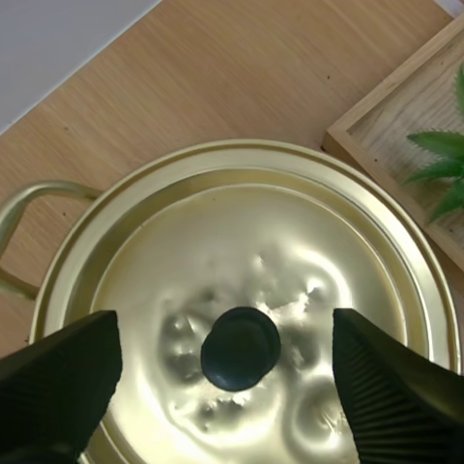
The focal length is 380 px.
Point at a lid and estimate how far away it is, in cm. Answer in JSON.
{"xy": [269, 221], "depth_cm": 15.8}
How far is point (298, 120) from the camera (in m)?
0.24
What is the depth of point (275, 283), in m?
0.15
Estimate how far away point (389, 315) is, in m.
0.15
